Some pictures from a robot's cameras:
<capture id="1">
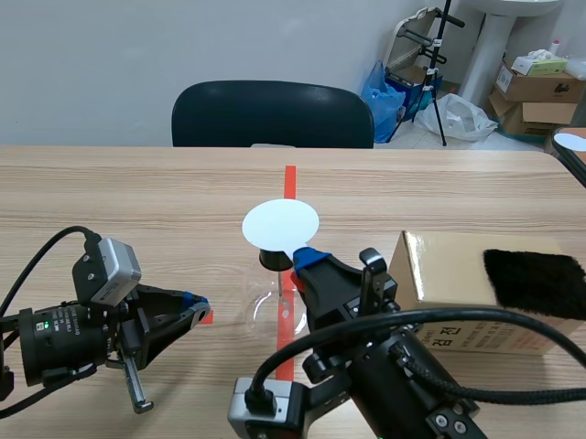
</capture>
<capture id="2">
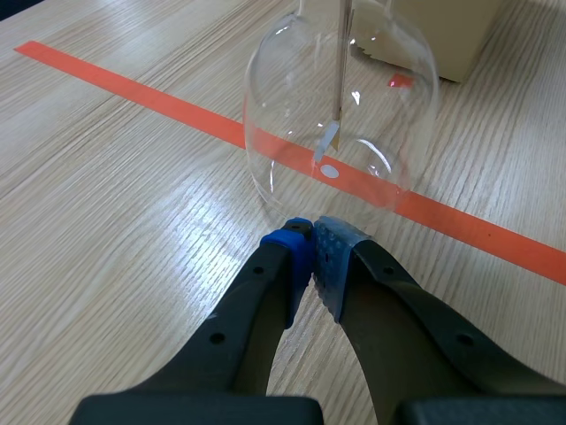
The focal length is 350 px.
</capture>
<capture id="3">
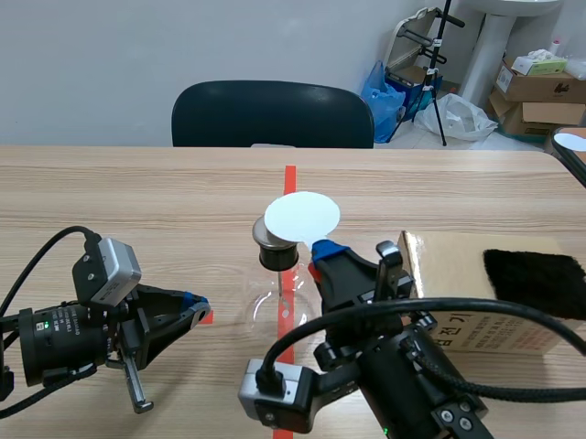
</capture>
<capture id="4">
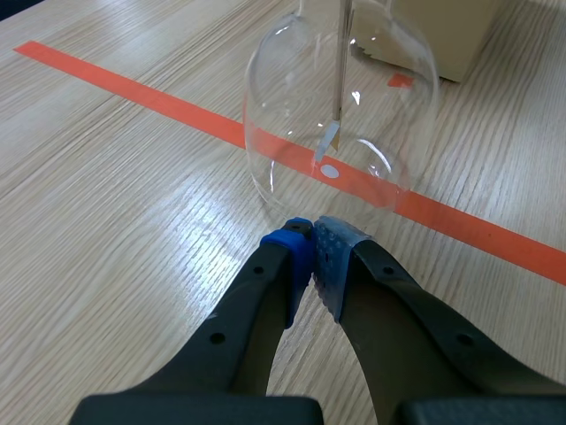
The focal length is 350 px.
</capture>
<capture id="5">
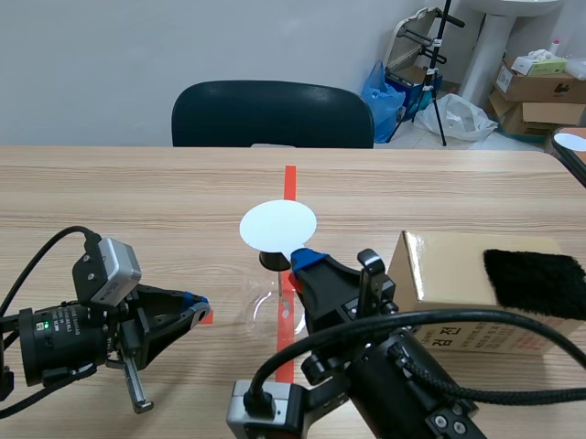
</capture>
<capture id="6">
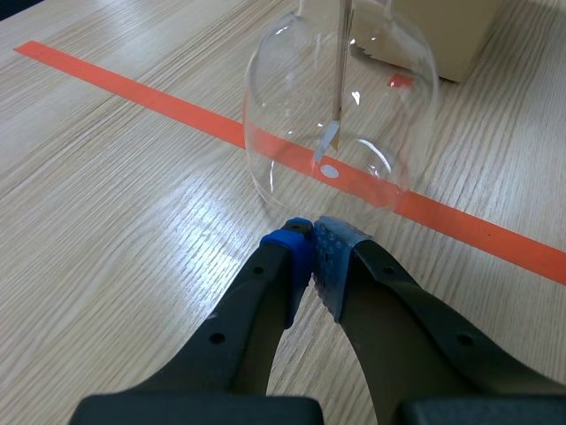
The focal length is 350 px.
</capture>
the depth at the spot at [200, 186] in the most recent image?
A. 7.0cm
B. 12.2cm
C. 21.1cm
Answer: C.
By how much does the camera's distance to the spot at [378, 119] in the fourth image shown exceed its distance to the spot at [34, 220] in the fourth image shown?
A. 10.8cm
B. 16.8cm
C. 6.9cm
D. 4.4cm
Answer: D.
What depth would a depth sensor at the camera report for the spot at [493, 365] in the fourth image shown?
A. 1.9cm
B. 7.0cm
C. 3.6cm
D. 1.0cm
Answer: B.
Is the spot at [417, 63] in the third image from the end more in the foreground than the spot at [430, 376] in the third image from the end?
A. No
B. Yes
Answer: A.
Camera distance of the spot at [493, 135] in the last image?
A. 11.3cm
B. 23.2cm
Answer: B.
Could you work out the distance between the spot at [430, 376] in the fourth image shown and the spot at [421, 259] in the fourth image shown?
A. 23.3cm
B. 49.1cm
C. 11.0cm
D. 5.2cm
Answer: C.
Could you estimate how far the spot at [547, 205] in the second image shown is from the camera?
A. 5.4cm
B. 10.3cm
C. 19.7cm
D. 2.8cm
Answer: C.
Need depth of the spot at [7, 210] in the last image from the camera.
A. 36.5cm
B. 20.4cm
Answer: B.
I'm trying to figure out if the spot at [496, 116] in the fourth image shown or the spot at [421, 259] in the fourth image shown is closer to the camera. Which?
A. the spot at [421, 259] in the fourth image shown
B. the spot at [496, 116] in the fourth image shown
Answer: A.
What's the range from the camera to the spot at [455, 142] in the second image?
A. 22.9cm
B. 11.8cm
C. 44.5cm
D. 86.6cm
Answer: A.
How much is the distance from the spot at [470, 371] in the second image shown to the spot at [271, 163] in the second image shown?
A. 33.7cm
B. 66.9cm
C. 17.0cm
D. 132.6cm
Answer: C.
